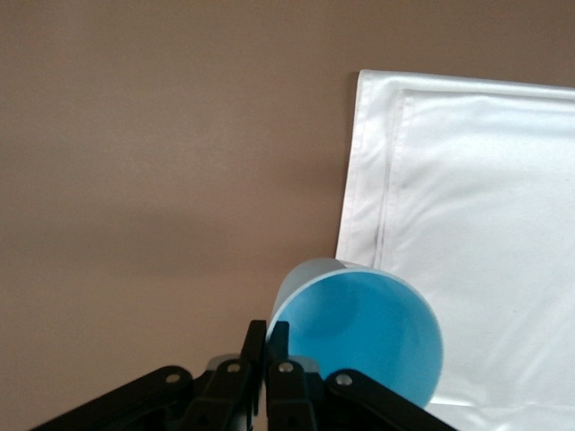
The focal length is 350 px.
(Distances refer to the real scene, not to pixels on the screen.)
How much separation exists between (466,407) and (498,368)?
0.06 meters

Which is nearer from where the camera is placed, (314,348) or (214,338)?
(314,348)

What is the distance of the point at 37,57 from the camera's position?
13.41 inches

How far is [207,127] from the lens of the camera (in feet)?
1.17

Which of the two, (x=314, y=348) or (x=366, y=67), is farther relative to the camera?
(x=366, y=67)

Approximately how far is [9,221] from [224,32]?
0.30 metres

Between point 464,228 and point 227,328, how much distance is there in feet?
0.93

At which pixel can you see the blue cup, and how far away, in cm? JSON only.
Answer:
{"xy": [359, 337], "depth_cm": 21.4}

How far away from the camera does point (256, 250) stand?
0.38m

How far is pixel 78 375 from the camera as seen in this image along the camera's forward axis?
1.309ft

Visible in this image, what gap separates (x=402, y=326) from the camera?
19.0 centimetres

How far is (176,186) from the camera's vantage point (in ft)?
1.20

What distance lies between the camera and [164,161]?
360mm

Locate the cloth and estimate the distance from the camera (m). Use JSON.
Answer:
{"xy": [476, 225], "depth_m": 0.375}

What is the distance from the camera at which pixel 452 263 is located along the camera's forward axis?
1.254 ft

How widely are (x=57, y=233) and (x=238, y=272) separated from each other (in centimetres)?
19.9

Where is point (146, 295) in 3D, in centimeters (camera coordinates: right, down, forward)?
(-15.9, 8.5, 38.4)

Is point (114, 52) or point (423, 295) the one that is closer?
point (114, 52)

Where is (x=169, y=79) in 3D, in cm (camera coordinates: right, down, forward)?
(-12.1, -14.0, 34.6)
